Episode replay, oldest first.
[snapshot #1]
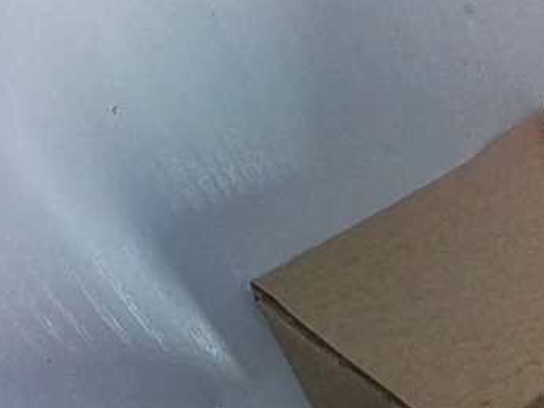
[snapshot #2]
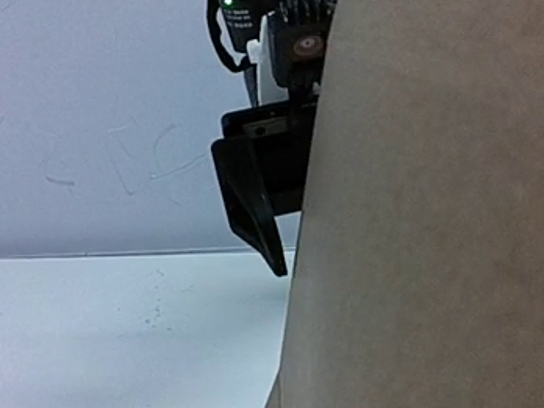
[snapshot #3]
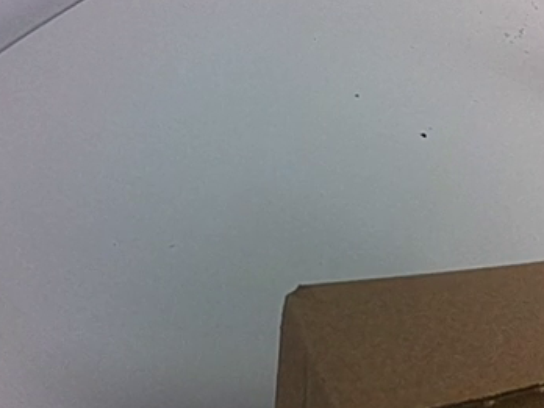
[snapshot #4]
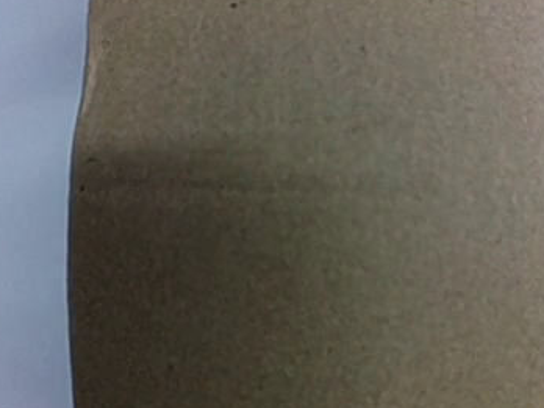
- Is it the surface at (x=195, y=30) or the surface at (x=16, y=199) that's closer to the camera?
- The surface at (x=195, y=30).
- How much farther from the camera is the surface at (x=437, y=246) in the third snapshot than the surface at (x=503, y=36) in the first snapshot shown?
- 238 millimeters.
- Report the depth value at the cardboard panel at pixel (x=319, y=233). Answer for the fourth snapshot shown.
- 58 millimeters.
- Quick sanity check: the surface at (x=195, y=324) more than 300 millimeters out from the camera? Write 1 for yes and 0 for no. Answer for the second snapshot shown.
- 1
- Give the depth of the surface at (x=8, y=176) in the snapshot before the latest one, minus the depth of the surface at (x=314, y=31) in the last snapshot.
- 319 millimeters.
